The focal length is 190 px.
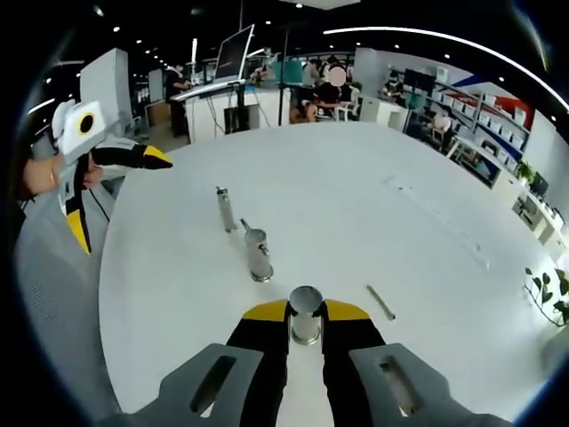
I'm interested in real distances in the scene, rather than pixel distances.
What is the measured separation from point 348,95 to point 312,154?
228.3cm

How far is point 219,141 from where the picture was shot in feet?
1.64

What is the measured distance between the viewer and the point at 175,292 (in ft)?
0.56

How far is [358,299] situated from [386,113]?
3611mm

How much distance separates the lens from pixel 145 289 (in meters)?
0.16

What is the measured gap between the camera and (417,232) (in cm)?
26.9

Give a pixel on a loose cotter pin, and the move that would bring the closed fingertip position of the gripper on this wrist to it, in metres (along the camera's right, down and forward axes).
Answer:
[381, 302], offset (0.093, 0.035, 0.056)

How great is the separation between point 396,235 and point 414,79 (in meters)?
4.03

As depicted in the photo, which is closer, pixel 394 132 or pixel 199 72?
pixel 394 132

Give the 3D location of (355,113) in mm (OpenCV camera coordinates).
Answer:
(1131, -1971, 3078)

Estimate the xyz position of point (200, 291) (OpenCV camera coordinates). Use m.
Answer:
(-0.105, 0.082, 0.178)

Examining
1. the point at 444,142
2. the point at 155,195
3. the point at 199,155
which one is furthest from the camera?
the point at 444,142

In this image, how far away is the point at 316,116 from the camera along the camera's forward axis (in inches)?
79.74

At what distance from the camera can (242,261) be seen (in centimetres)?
21.4

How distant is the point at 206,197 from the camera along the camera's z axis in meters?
0.30

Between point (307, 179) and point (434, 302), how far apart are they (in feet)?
0.99

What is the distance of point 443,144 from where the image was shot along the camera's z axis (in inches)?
107.30

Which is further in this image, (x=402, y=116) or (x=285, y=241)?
(x=402, y=116)
